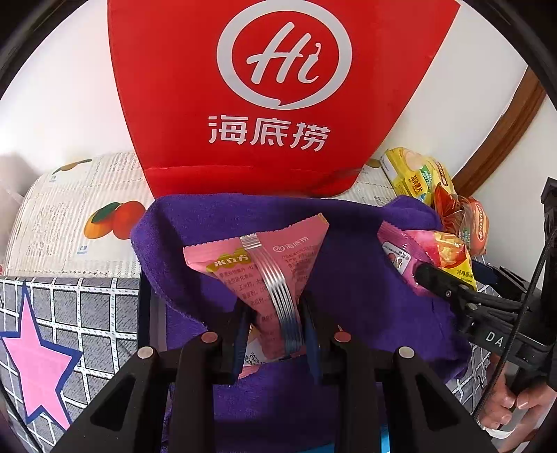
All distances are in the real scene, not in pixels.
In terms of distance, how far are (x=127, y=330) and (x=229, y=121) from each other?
0.617 ft

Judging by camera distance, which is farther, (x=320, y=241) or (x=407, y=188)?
(x=407, y=188)

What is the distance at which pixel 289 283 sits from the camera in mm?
94

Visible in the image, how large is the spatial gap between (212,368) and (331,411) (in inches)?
5.43

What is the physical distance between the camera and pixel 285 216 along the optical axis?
0.633 ft

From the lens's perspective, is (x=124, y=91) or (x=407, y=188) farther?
(x=407, y=188)

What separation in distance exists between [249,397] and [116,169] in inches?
11.88

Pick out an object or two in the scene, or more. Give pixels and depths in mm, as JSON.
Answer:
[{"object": "pink packet", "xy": [265, 268], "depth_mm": 96}]

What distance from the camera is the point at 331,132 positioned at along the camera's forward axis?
154mm

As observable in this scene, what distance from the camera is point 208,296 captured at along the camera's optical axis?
167 millimetres

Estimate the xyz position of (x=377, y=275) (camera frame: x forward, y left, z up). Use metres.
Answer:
(0.210, -0.111, -0.036)

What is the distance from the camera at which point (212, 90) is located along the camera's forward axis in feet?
0.361

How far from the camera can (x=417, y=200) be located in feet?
0.796

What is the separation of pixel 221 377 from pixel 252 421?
0.364 feet

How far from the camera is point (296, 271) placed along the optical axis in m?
0.100

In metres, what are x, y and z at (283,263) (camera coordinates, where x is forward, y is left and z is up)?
(0.099, -0.004, -0.010)

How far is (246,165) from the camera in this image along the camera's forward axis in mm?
180

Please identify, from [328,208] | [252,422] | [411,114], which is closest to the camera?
[252,422]
